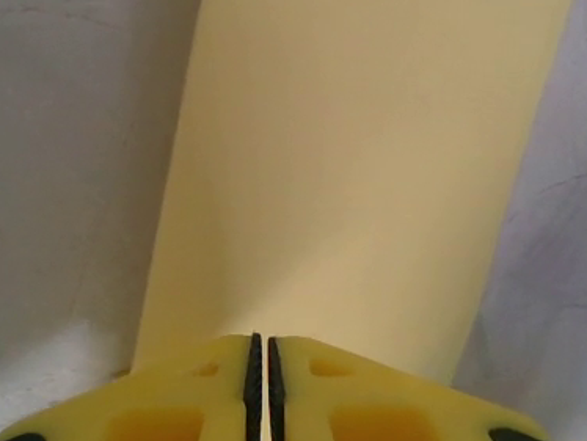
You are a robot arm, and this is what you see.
Please check if the fingers are aligned to the paper seen at (x=379, y=69) within 0.7 inches. No.
distance from camera to the paper seen at (x=379, y=69)? No need to be exact. Approximately 4 inches.
